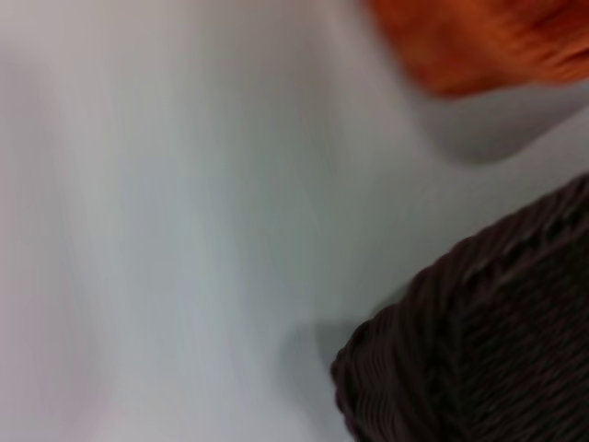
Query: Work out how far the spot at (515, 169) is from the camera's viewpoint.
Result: 328mm
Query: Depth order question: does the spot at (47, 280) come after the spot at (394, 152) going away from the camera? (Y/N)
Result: N
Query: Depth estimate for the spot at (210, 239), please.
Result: 269mm
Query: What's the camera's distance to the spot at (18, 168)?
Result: 248mm
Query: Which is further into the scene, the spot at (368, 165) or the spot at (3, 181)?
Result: The spot at (368, 165)
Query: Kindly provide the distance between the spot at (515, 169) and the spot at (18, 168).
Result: 262mm
